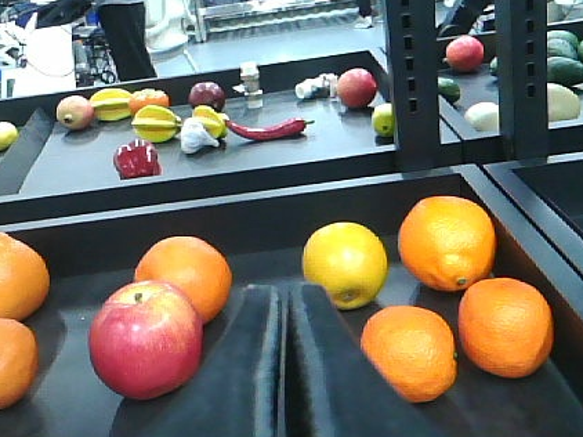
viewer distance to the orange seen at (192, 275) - 0.662 m
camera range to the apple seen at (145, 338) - 0.568 m
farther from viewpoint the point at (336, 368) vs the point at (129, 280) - The point at (129, 280)
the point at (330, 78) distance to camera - 1.494 m
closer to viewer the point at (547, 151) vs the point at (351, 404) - The point at (351, 404)
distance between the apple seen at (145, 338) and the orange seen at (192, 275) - 0.106 m
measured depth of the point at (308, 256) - 0.685 m
